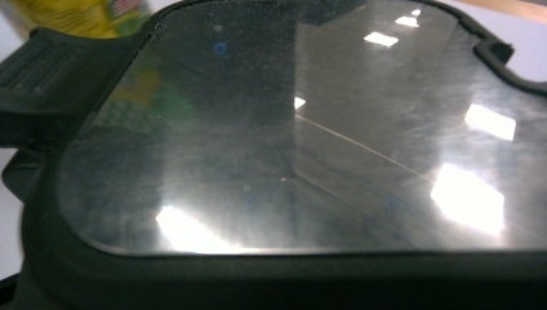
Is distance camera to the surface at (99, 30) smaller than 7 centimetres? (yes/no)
No
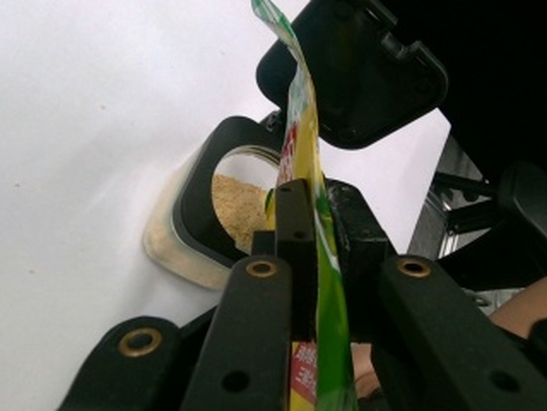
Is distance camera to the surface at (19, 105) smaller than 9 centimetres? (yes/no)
No
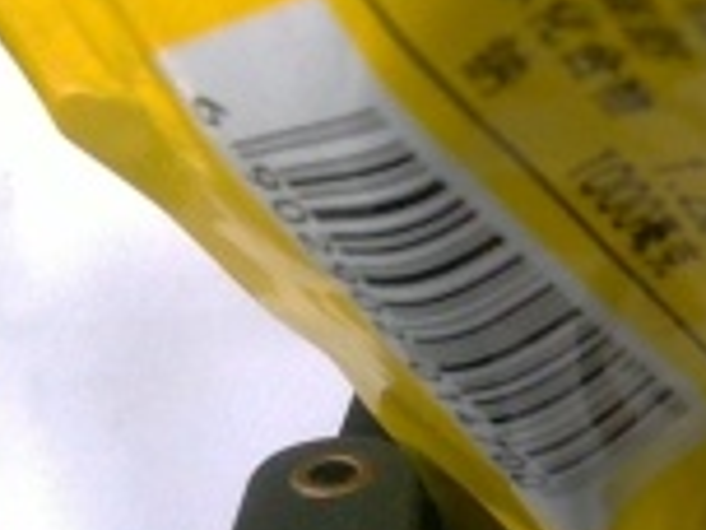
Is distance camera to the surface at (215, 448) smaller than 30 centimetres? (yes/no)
Yes
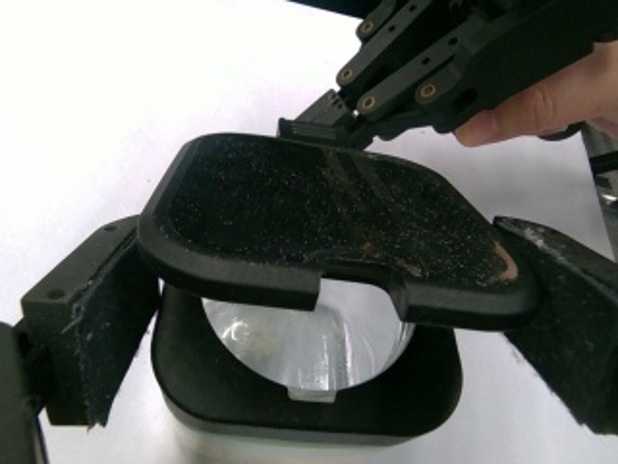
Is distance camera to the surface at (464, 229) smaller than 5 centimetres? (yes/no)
No
